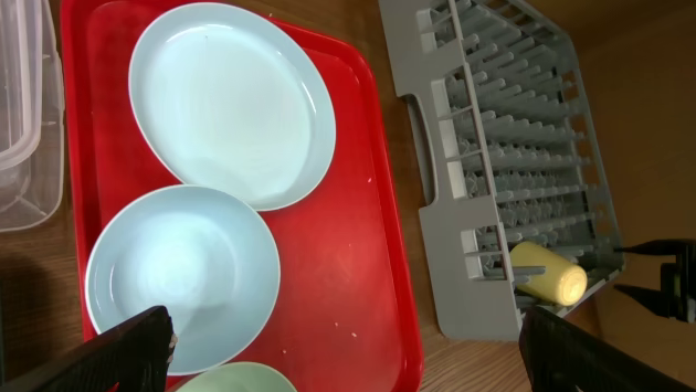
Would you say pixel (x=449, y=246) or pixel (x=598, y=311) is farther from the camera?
pixel (x=598, y=311)
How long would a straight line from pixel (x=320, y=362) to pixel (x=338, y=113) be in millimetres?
258
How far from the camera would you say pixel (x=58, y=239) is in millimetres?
227
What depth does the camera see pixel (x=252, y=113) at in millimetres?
329
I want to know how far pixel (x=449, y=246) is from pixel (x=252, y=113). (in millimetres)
272
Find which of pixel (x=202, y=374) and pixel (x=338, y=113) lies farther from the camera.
pixel (x=338, y=113)
